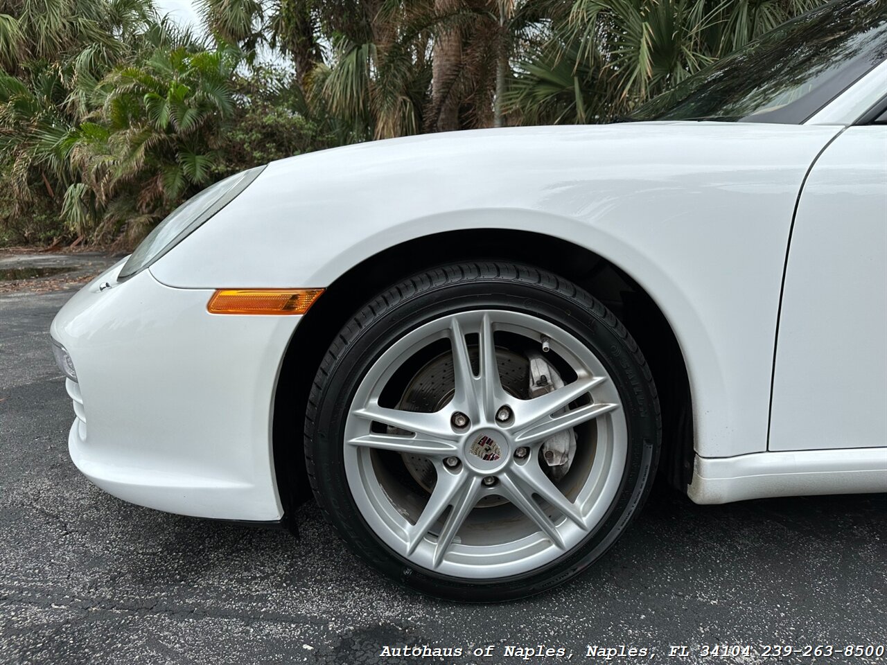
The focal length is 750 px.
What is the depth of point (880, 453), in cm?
136.2
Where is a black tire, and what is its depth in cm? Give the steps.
Position in the image: (430, 307)
Edge pixels: (305, 434), (651, 384)
Size in the image = sqrt((651 - 305)^2 + (434 - 384)^2) = 350 px
Actual size ≈ 62.7 cm
Distance = focal length * actual size / size in the image = 750 * 62.7 / 350 = 134.4 cm
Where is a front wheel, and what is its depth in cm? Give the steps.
Position in the image: (481, 433)
Edge pixels: (308, 462), (656, 401)
Size in the image = sqrt((656 - 308)^2 + (462 - 401)^2) = 353 px
Actual size ≈ 65.3 cm
Distance = focal length * actual size / size in the image = 750 * 65.3 / 353 = 138.7 cm
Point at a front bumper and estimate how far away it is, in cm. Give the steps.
Position in the image: (173, 398)
Edge pixels: (91, 282), (262, 521)
Size in the image = sqrt((262 - 91)^2 + (521 - 282)^2) = 294 px
Actual size ≈ 52.8 cm
Distance = focal length * actual size / size in the image = 750 * 52.8 / 294 = 134.7 cm
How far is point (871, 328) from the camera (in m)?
1.308
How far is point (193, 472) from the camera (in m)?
1.375
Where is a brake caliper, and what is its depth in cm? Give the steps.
Position in the image: (560, 440)
Edge pixels: (537, 352), (563, 476)
Size in the image = sqrt((563 - 537)^2 + (476 - 352)^2) = 127 px
Actual size ≈ 24.8 cm
Distance = focal length * actual size / size in the image = 750 * 24.8 / 127 = 146.5 cm
